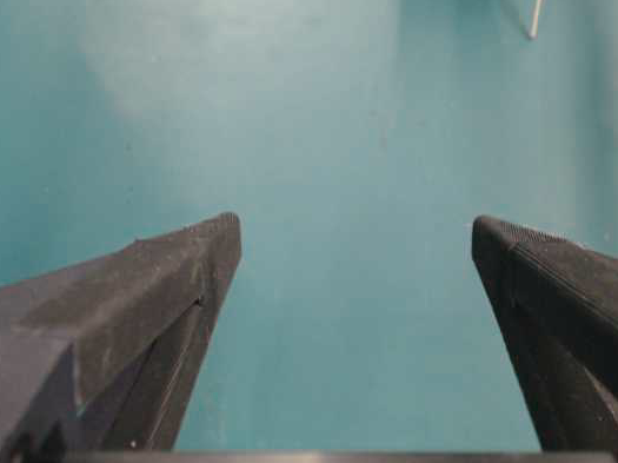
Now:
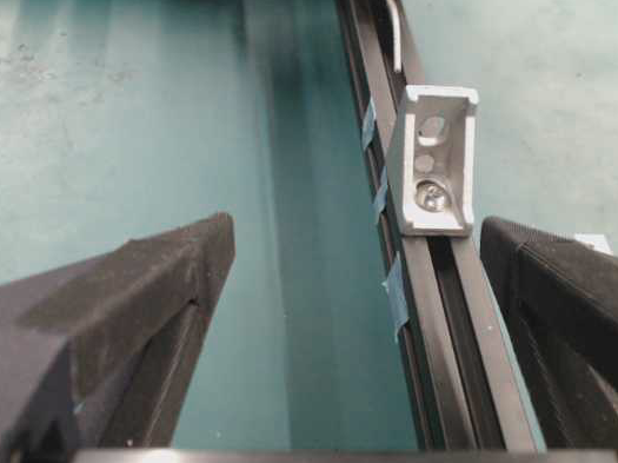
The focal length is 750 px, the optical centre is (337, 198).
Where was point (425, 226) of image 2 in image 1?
out of view
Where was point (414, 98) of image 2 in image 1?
out of view
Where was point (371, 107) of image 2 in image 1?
out of view
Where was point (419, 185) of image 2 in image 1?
out of view
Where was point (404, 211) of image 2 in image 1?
out of view
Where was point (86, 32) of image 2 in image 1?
out of view
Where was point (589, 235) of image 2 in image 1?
out of view
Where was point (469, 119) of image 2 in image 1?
out of view
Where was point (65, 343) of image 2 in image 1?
on the gripper
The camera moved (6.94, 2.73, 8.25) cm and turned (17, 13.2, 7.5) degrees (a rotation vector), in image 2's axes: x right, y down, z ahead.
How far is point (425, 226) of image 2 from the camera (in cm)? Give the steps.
Match in image 1: out of view, so can't triangulate
Depth by eye ≈ 19.1 cm
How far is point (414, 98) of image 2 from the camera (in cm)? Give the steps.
Match in image 1: out of view, so can't triangulate
Depth by eye ≈ 18.9 cm
